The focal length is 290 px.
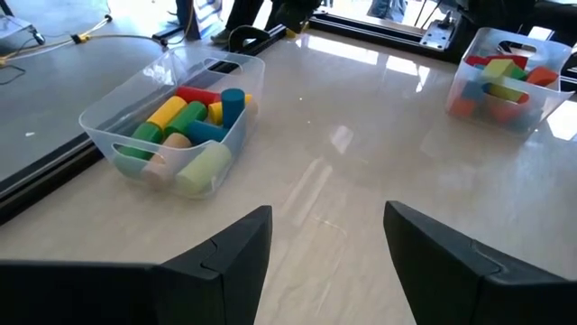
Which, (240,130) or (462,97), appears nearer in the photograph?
(240,130)

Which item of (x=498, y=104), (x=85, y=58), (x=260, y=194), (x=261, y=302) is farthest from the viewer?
(x=85, y=58)

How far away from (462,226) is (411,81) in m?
0.31

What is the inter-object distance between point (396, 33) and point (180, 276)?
740mm

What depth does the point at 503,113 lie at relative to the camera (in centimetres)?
41.4

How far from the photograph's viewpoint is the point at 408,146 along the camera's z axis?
0.40 m

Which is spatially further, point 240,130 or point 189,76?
point 189,76

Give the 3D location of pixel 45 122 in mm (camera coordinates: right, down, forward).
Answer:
(-1496, -261, 1759)

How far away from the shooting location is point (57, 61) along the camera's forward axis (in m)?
2.28

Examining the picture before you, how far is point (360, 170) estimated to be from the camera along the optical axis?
36.5 cm

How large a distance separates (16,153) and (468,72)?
2.08 metres

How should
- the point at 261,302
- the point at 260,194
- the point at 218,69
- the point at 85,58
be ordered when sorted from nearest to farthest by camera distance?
1. the point at 261,302
2. the point at 260,194
3. the point at 218,69
4. the point at 85,58

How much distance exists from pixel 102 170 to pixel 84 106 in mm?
1953

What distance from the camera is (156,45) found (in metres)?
2.55

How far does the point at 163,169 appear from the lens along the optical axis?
0.29 m

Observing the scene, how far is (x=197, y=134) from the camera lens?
0.36 meters

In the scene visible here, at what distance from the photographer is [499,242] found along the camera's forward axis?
0.982 feet

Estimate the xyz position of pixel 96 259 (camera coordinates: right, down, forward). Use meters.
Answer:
(-0.181, 0.087, 0.268)

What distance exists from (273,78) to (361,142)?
0.683ft

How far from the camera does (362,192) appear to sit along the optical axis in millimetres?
339

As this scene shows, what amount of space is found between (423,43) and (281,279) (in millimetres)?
572

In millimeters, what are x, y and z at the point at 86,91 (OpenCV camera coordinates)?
(-1424, -511, 2007)

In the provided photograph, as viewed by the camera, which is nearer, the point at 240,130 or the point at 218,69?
the point at 240,130
